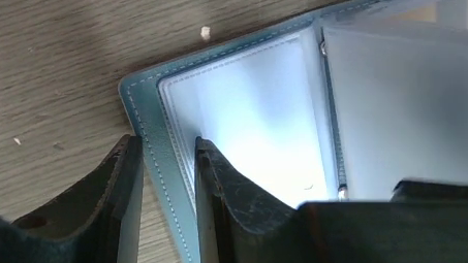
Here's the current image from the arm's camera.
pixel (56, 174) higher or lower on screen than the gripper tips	lower
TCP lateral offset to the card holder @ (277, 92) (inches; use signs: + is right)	1.7
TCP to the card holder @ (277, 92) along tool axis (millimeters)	19
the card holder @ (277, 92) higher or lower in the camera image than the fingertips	higher
